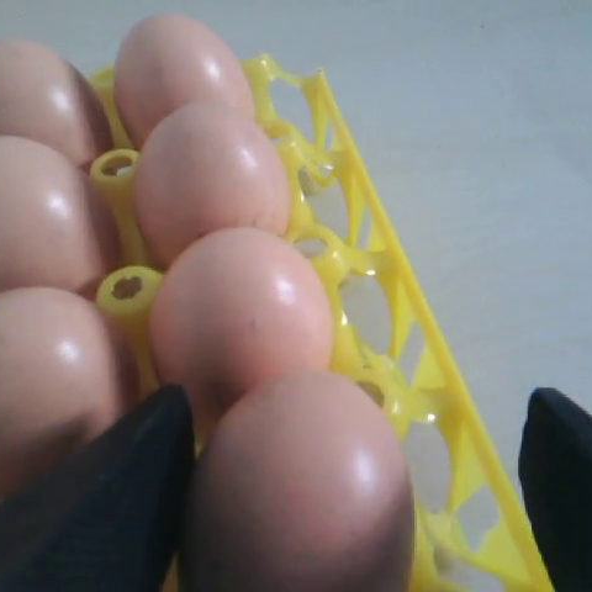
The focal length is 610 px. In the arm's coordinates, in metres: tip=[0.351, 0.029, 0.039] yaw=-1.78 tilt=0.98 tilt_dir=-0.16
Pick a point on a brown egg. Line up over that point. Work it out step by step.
Brown egg: at (173, 62)
Where the gripper would land: (356, 431)
Offset right in the picture ≈ -0.052 m
Offset up in the picture ≈ 0.104 m
Picture right, in the arm's axes = (cos(yaw), sin(yaw)) = (cos(-1.78), sin(-1.78)) = (-0.208, -0.978)
Picture up, in the arm's axes = (-sin(yaw), cos(yaw)) = (0.978, -0.208)
Move = offset right × picture right + offset up × picture up = -0.052 × (-0.208, -0.978) + 0.104 × (0.978, -0.208) = (0.113, 0.029) m
Goal = tip + move = (0.351, 0.029) + (0.113, 0.029) = (0.464, 0.058) m
Length of the move = √(0.113² + 0.029²) = 0.117 m
Already lined up (within 0.02 m)? 0.117 ≥ 0.02, so no
